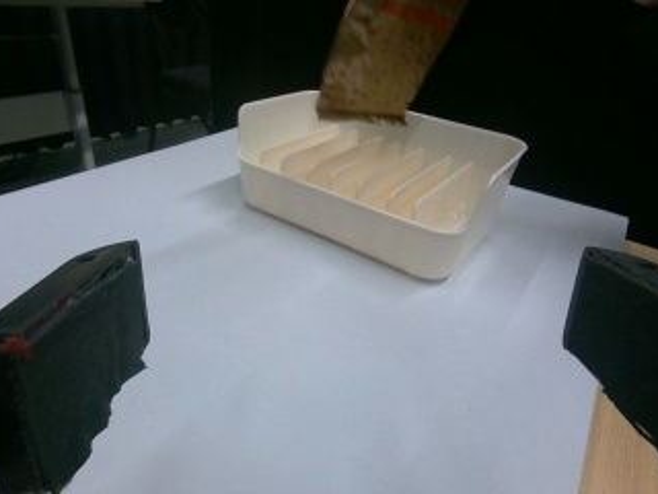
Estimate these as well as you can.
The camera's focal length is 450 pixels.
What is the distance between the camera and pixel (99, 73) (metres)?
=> Estimated at 2.138 metres.
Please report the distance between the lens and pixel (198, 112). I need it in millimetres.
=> I'd estimate 2663 millimetres.
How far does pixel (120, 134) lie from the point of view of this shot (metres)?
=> About 2.351 metres.
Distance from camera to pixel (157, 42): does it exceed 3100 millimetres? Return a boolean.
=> False
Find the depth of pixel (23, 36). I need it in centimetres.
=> I'd say 149.5 centimetres.
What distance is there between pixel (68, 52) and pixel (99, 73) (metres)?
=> Estimated: 0.722 metres.
